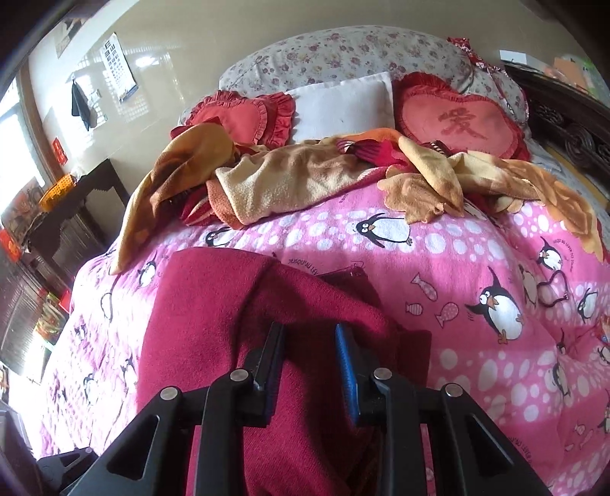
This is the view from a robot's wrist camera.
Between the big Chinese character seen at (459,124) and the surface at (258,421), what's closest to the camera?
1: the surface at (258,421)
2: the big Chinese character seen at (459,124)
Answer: 1
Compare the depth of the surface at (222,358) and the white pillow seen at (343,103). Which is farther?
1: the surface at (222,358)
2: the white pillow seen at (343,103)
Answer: 2
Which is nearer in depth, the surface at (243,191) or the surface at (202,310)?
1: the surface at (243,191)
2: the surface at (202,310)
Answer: 2
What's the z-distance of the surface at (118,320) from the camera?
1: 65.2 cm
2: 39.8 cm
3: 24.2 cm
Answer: 3
